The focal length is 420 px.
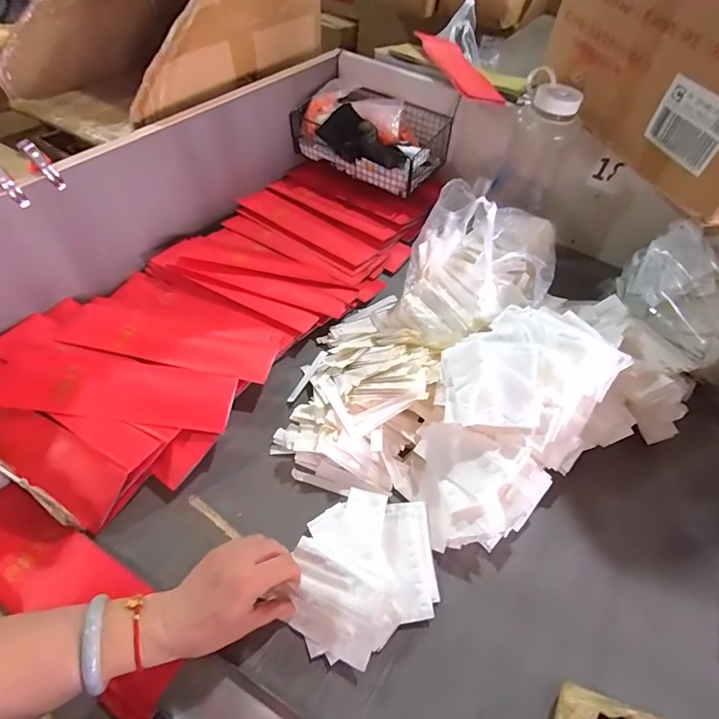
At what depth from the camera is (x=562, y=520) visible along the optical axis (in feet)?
1.604

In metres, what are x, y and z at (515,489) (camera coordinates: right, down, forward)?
(0.169, 0.141, 0.453)

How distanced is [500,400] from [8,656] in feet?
1.500

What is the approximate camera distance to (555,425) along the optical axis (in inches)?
17.86

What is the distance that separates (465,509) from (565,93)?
1.930 ft

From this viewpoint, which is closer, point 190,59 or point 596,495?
point 596,495

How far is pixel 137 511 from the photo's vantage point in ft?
1.524

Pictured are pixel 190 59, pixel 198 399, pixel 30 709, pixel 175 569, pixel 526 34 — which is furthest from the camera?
pixel 526 34

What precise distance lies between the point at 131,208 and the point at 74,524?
437mm

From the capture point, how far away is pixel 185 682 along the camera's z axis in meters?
0.372

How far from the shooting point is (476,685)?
1.284 ft

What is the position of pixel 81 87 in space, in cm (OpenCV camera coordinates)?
(-56.5, -55.2, 84.6)

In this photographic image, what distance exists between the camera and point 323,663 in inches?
15.47

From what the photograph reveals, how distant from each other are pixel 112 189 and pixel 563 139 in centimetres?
67.0

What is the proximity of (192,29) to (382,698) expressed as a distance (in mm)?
877

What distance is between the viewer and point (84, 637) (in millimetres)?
321

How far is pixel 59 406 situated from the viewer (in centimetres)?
48.5

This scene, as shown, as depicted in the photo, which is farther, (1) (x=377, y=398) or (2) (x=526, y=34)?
(2) (x=526, y=34)

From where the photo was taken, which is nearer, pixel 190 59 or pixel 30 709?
pixel 30 709

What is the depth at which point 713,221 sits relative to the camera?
51.9 cm

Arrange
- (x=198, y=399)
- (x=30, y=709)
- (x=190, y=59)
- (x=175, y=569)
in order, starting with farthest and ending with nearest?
(x=190, y=59) > (x=198, y=399) > (x=175, y=569) > (x=30, y=709)

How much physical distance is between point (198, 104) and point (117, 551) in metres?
0.628

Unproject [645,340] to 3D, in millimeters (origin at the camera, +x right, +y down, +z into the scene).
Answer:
(388, -25, 566)
